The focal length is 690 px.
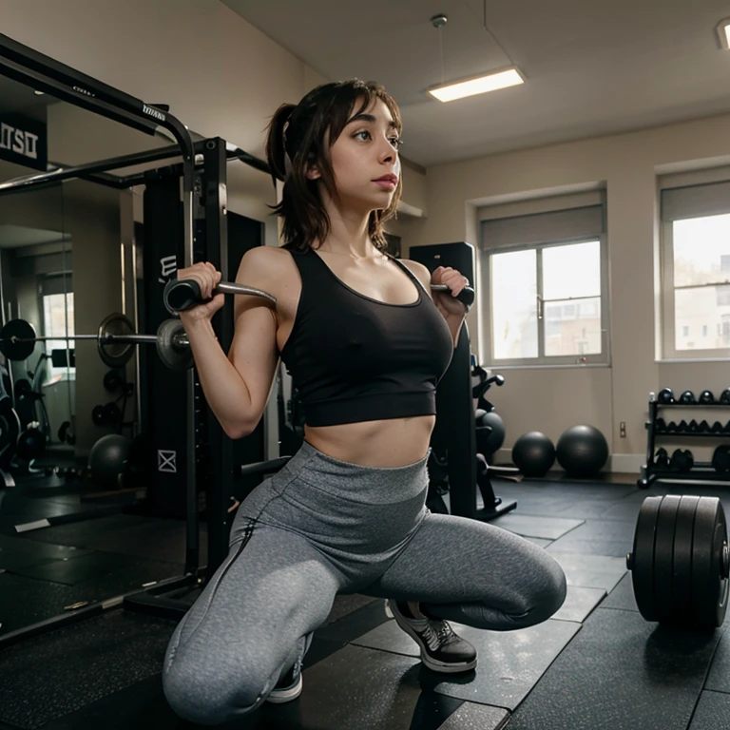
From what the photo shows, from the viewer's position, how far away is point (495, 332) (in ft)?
20.8

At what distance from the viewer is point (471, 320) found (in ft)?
20.2

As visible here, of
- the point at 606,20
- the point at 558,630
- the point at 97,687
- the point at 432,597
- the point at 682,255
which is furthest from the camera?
the point at 682,255

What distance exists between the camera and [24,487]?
11.0 feet

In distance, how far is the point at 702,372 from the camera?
5.22 metres

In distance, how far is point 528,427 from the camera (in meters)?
5.88

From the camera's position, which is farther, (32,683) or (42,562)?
(42,562)

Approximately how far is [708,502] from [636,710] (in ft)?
2.26

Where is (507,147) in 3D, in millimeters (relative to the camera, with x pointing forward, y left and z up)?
(5879, -1217, 1860)

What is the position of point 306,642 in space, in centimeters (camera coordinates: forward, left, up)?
(117, 10, -47)

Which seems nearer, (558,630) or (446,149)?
(558,630)

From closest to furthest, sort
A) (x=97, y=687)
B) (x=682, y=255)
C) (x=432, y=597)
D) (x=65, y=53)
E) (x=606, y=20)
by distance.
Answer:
(x=432, y=597), (x=97, y=687), (x=65, y=53), (x=606, y=20), (x=682, y=255)

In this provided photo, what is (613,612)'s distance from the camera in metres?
2.11

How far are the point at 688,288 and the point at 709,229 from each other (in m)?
0.48

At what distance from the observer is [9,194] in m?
3.19

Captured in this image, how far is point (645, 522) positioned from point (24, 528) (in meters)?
1.98

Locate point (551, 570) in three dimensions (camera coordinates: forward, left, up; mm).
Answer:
(1334, -363, -400)

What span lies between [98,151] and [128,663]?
2.59 metres

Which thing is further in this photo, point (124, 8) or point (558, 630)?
point (124, 8)

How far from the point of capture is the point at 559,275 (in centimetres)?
601

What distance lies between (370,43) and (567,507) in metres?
2.98

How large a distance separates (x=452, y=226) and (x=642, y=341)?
1917mm

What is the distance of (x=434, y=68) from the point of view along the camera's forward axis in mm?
4410
